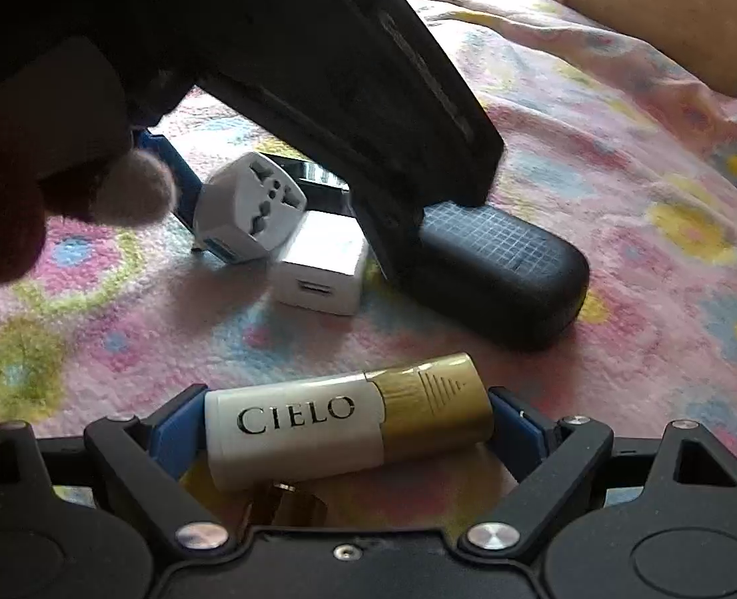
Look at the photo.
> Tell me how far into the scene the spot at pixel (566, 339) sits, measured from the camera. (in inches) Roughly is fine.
7
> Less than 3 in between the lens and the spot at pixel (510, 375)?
no
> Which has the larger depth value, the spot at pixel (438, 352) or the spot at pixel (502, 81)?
spot at pixel (502, 81)
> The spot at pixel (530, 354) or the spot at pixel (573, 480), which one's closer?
spot at pixel (573, 480)
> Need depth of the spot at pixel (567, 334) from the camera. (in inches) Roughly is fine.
7
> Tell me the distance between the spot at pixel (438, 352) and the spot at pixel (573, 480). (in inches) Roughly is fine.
4
